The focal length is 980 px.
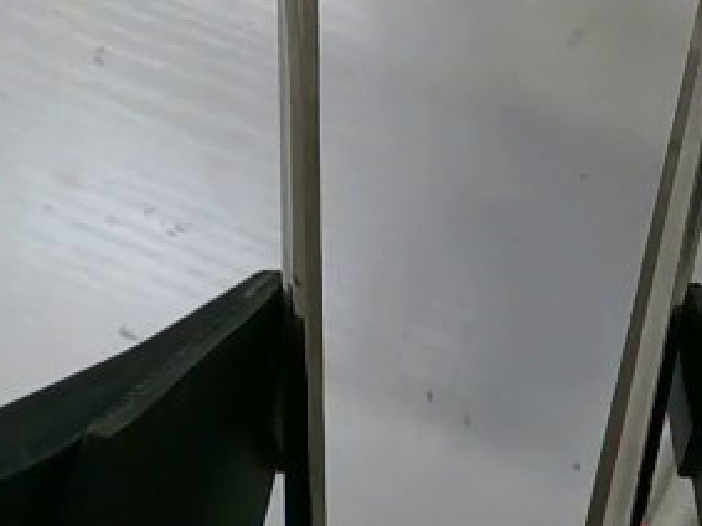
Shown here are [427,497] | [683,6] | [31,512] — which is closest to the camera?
[31,512]

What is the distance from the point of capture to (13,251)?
0.822 feet

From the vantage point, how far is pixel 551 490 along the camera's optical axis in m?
0.26

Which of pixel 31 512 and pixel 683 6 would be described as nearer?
pixel 31 512

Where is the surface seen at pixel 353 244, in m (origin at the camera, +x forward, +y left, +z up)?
(0.239, -0.001, 0.005)

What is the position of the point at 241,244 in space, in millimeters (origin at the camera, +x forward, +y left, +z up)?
(243, 25, 5)

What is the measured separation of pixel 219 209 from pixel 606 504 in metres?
0.13

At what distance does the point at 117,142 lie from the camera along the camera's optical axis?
0.779ft

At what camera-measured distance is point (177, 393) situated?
108 millimetres

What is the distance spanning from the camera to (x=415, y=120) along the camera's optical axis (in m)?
0.23

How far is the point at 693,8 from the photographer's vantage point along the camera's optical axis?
0.21m

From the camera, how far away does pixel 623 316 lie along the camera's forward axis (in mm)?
238

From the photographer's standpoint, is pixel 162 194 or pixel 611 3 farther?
pixel 162 194

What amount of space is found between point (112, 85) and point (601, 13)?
113 mm

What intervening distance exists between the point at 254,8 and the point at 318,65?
0.02 meters

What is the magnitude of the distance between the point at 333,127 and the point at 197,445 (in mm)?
127

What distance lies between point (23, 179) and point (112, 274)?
0.098ft

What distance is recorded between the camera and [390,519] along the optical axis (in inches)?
10.46

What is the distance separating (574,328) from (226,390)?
0.14 metres

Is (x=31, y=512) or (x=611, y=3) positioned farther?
(x=611, y=3)

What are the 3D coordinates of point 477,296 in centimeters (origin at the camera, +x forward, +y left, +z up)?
(24.0, -3.1, -0.8)

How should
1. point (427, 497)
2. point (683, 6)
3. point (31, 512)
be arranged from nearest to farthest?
point (31, 512)
point (683, 6)
point (427, 497)

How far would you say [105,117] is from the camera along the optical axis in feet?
0.77
